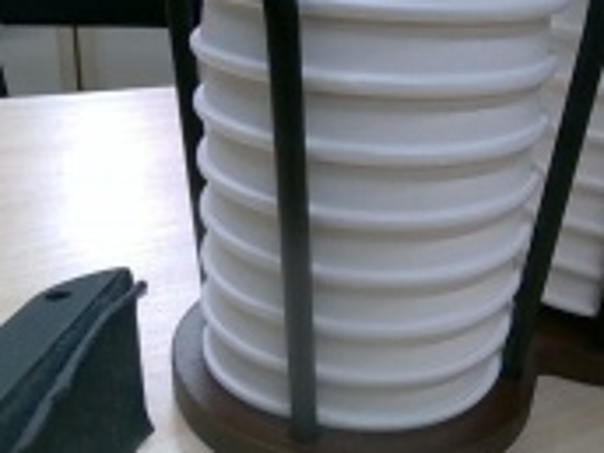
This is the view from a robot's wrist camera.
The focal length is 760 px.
Prompt: Give an estimate of the distance between the spot at (539, 68) and the spot at (553, 230). Measure in cm. Reply in plain English.
Response: 4.8 cm or so.

Prompt: Which is nearest the camera out of the spot at (233, 103) and the spot at (598, 289)? Reply in plain English.
Response: The spot at (233, 103) is the nearer one.

Prompt: How far back from the lens is the spot at (553, 230), in cm? Reply in plain English.
Response: It's 19.3 cm away.

